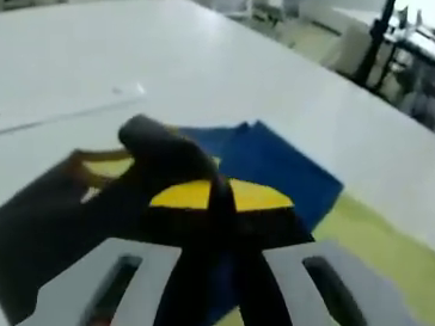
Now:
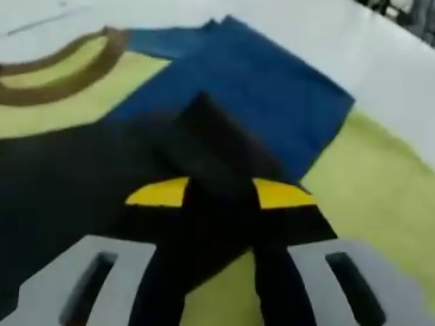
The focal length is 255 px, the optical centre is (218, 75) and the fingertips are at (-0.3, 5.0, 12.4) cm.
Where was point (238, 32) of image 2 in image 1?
[265, 136]
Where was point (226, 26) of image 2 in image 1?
[256, 130]
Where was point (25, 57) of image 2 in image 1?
[99, 146]
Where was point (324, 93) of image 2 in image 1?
[322, 183]
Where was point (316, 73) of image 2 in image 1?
[318, 169]
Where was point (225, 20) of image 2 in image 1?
[256, 125]
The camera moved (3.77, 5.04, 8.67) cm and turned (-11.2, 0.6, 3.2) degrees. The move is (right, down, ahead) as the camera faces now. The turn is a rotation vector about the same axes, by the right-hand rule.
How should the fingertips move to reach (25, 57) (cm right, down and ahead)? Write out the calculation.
In image 1: (99, 146)
Lens distortion: too large to triangulate
Depth ≈ 18.2 cm
Right of the camera ≈ -17.6 cm
Down from the camera ≈ -1.6 cm
Offset = (right, down, depth) − fingertips = (-17.6, -1.6, 18.2) − (-0.3, 5.0, 12.4) = (-17.3, -6.6, 5.8) cm
Is that point where the fingertips would close? no
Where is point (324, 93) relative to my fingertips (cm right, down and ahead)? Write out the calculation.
In image 1: (322, 183)
Lens distortion: too large to triangulate
Depth ≈ 18.5 cm
Right of the camera ≈ 8.2 cm
Down from the camera ≈ 1.5 cm
Offset = (right, down, depth) − fingertips = (8.2, 1.5, 18.5) − (-0.3, 5.0, 12.4) = (8.5, -3.5, 6.1) cm
Is that point where the fingertips would close? no
